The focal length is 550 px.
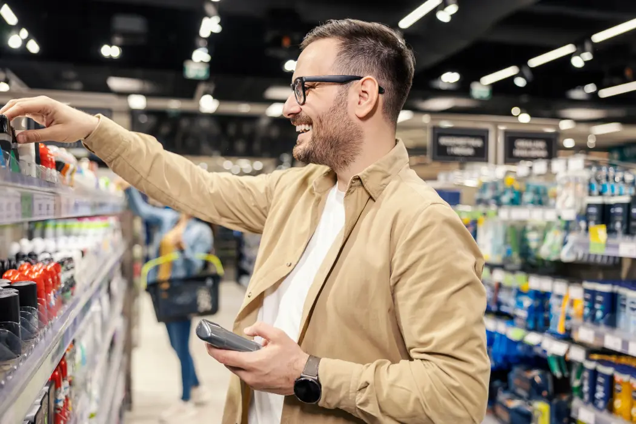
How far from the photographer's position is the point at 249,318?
1499 millimetres

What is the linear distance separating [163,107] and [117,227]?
22.6ft

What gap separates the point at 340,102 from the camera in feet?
4.66

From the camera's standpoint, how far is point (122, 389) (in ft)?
12.4

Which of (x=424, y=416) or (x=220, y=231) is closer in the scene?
(x=424, y=416)

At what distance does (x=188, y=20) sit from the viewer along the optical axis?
6.88 metres

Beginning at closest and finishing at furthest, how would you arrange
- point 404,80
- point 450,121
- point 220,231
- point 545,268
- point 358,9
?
point 404,80 → point 545,268 → point 358,9 → point 450,121 → point 220,231

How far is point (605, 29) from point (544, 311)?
5121mm

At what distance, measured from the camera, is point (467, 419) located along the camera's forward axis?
115 cm

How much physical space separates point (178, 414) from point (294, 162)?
8.54 meters

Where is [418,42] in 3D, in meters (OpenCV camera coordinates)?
(1.44, -2.42, 7.79)

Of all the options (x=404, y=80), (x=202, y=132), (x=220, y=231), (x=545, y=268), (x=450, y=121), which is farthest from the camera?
(x=220, y=231)

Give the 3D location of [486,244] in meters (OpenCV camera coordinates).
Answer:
(1.34, 0.26, 4.36)

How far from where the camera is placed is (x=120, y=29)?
261 inches

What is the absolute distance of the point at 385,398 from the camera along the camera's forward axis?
3.69 feet

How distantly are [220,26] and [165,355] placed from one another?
4.22 m

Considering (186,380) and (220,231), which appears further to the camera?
(220,231)

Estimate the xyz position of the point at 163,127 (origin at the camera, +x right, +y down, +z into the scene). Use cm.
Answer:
(-255, -139, 898)

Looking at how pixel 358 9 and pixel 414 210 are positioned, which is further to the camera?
pixel 358 9

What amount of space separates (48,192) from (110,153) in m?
0.20

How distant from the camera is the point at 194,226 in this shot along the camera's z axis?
4574 mm

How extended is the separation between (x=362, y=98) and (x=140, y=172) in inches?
27.0

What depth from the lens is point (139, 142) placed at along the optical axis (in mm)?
1596
